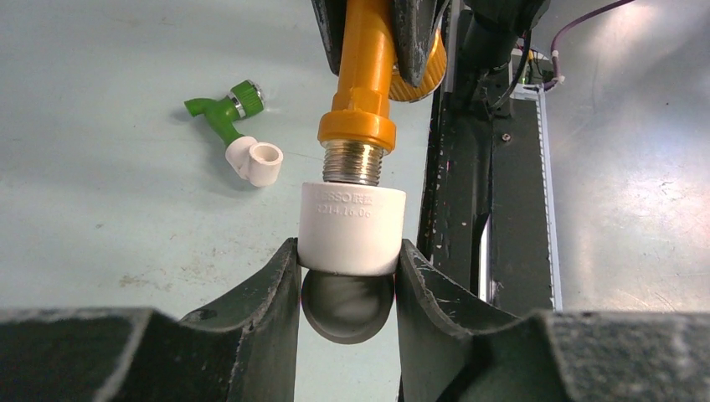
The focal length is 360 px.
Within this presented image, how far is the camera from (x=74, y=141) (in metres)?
0.411

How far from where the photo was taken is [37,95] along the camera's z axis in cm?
44.3

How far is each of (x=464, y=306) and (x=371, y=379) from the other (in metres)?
0.262

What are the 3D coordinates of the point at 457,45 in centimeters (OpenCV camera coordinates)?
(13.7, -21.4, 49.2)

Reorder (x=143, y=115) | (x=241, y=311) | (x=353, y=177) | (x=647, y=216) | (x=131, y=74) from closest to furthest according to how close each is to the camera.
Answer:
(x=241, y=311) < (x=353, y=177) < (x=647, y=216) < (x=143, y=115) < (x=131, y=74)

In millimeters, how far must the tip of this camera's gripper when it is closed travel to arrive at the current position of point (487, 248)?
253

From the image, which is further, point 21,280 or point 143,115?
point 143,115

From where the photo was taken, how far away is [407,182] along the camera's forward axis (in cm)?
40.2

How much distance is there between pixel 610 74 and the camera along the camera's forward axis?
0.494m

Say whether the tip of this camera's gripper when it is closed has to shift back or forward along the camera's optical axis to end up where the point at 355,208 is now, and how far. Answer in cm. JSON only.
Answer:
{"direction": "back", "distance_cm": 3.5}

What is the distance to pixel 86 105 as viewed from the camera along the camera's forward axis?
438mm

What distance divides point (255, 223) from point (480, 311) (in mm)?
323

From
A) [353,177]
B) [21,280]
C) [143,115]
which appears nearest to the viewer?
[353,177]

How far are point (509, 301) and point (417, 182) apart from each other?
153mm

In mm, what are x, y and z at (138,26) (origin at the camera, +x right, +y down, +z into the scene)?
(-313, -251, 509)

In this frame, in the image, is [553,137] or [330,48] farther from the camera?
[553,137]

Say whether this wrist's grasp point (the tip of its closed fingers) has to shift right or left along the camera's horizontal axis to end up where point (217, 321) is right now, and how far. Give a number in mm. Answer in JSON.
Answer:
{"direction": "left", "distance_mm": 24}

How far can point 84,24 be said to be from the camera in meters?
0.509

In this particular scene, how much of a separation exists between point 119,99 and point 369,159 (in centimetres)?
45.6

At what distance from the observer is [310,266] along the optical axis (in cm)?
11.8

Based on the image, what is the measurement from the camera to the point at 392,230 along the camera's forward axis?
11.9 centimetres

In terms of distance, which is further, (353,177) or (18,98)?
(18,98)

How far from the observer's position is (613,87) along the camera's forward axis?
0.481 metres

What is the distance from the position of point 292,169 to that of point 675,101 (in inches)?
20.05

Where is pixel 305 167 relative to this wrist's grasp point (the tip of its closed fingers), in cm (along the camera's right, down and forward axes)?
(-5.6, -5.6, 25.5)

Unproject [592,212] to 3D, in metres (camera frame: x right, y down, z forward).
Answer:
(0.255, 0.011, 0.388)

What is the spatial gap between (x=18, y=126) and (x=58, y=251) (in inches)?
7.37
